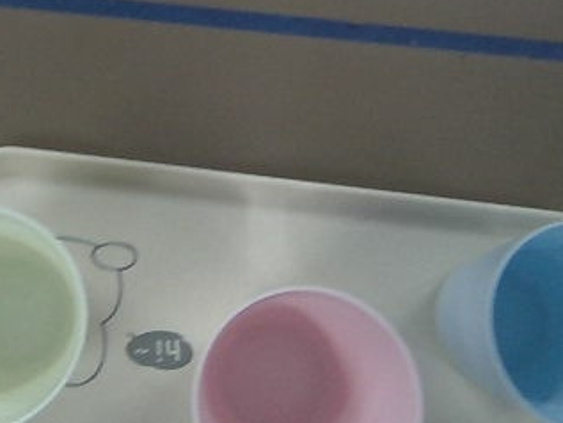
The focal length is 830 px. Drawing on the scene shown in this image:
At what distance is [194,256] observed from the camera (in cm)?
36.3

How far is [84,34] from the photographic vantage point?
368 millimetres

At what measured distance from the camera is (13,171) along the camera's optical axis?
353 millimetres

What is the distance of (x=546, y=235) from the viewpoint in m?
0.311

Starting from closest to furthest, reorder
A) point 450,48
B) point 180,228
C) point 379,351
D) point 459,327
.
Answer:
point 379,351 → point 459,327 → point 180,228 → point 450,48

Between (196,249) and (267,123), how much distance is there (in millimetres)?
66

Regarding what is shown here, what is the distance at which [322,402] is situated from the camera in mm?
361

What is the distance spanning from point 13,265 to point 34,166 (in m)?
0.044

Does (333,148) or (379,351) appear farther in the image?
(333,148)

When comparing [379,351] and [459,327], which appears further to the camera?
[459,327]

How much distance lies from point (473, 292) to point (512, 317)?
6.7 cm

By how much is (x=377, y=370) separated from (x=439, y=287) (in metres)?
0.074

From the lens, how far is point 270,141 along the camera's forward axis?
37.6 centimetres

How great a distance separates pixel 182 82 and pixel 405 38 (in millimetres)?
108

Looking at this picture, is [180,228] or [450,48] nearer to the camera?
[180,228]

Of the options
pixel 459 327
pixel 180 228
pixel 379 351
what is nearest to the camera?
pixel 379 351

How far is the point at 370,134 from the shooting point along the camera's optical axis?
1.259ft

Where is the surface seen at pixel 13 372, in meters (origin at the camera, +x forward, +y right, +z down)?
(0.345, -0.112, 0.067)

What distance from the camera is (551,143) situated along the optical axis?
397mm

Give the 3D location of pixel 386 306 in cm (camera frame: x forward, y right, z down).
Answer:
(37.4, 4.6, 4.1)

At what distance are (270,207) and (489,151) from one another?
106 mm

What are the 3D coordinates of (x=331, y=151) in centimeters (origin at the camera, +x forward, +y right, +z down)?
(38.0, 2.3, -2.7)

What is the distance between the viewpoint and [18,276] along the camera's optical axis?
350mm
